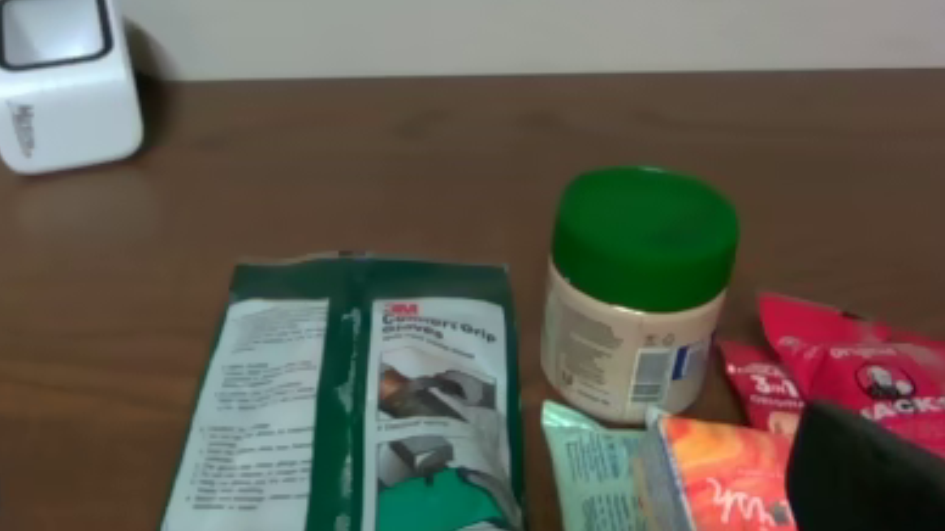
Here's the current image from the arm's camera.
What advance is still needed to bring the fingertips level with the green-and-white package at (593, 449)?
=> The green-and-white package at (593, 449) is 14 centimeters ahead.
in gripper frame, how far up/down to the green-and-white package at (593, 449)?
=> The gripper should go 13 centimeters down.
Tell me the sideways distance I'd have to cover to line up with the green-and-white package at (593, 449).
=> Probably 8 centimeters right.
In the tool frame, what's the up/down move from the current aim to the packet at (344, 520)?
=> Approximately 14 centimeters down.
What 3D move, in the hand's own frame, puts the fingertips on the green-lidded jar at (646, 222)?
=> It's 10 centimeters right, 6 centimeters down and 19 centimeters forward in the gripper's frame.
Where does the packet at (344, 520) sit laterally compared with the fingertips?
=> About 1 centimeter left, I think.
